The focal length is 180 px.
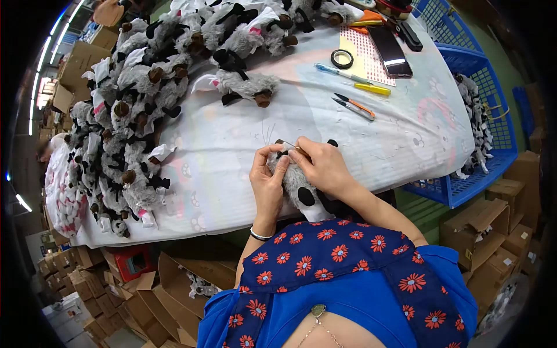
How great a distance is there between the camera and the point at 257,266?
235 millimetres

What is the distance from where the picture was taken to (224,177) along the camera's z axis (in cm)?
40.5

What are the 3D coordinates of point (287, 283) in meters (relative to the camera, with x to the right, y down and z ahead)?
(0.007, 0.129, 0.194)

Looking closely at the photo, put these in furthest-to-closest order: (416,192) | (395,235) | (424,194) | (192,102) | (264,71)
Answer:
(416,192)
(424,194)
(192,102)
(264,71)
(395,235)

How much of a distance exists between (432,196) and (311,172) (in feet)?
2.706

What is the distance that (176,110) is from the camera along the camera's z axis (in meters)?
0.390

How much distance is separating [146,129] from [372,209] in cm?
59.2

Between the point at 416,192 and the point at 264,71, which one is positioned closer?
the point at 264,71

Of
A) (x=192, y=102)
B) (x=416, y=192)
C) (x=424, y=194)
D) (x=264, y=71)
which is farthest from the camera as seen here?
(x=416, y=192)

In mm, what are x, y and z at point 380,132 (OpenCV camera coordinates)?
(212, -101, 334)

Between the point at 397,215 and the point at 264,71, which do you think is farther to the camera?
the point at 264,71

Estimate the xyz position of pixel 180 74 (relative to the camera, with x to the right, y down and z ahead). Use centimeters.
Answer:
(-25.2, -26.1, 33.2)

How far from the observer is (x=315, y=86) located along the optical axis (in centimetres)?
35.5

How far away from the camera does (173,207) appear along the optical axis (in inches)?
17.70

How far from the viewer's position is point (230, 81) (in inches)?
12.59

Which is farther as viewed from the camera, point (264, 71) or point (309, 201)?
point (264, 71)

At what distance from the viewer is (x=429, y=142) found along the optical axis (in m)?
0.308

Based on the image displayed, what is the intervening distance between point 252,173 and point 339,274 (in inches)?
8.73

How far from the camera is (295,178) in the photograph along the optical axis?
1.057ft

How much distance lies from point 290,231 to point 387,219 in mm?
172

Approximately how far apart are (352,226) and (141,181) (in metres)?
0.498

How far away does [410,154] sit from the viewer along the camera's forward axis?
12.53 inches

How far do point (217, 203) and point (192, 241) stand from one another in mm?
1685
